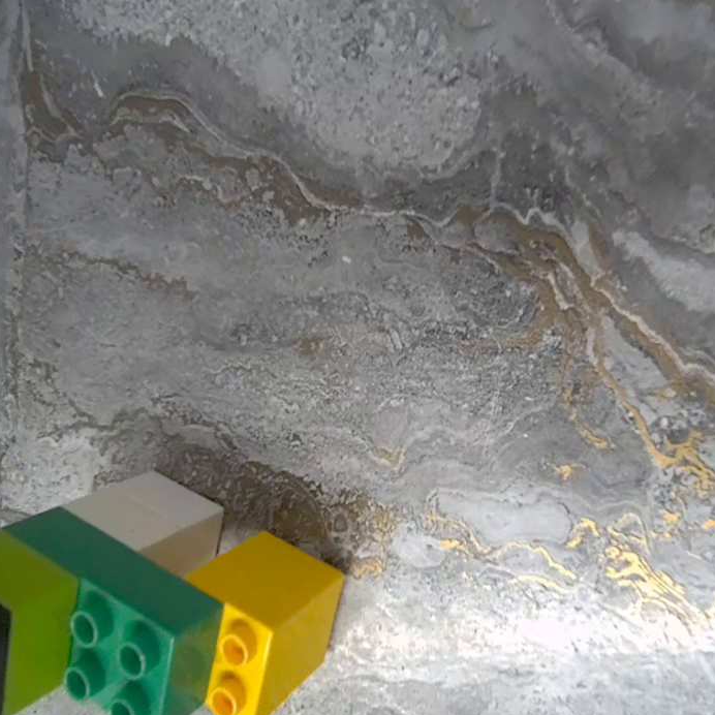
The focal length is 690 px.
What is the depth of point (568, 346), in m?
0.184
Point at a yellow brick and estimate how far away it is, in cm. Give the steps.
Location: (274, 587)
Endpoints: (201, 568), (308, 675)
Size in the image = √((308 - 201)² + (675 - 568)²) = 151 px
Real size ≈ 4.4 cm
Distance = focal length · real size / size in the image = 690 · 4.4 / 151 = 20.1 cm
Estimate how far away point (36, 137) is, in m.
0.238
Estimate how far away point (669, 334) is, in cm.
17.4
